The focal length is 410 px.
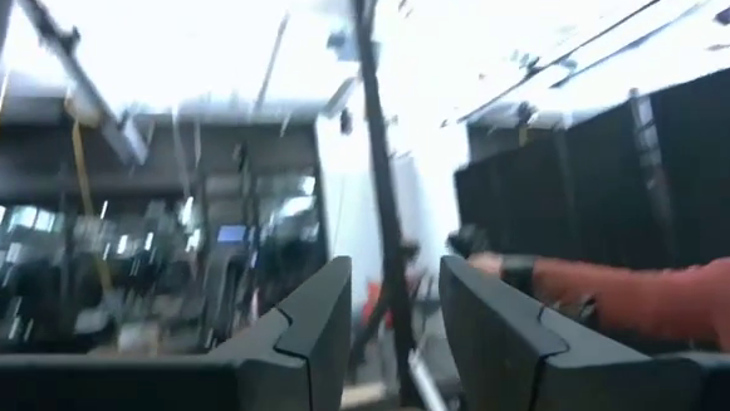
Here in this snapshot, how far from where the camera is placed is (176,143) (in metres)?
3.684

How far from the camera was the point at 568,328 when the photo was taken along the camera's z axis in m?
0.066

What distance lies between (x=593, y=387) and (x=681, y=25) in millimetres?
2977

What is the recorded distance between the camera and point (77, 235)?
11.396 feet

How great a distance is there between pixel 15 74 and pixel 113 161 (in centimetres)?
93.0

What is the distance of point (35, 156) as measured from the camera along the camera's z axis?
3.525 m

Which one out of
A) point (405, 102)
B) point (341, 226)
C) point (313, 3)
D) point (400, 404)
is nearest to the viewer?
point (400, 404)

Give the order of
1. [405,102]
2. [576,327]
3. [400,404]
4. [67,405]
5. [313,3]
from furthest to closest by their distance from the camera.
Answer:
[405,102]
[313,3]
[400,404]
[576,327]
[67,405]

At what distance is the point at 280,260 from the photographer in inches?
139.24

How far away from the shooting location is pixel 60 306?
11.042 ft

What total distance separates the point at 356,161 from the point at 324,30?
1171 mm

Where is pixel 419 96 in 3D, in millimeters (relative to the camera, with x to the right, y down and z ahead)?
(435, -883, 3293)

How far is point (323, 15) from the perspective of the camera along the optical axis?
2.750 metres

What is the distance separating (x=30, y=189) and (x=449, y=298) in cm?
447.7

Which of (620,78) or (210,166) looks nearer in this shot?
(620,78)

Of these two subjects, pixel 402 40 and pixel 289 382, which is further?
pixel 402 40

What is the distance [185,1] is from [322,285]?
9.530ft

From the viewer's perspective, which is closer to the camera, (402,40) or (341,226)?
(402,40)

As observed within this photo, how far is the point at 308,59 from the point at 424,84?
92.6 centimetres

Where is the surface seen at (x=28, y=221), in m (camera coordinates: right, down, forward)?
(-2.896, 0.140, 3.427)

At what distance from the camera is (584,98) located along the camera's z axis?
2957mm

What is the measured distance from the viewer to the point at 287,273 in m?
3.522

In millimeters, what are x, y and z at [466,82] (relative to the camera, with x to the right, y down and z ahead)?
(813, -985, 3259)
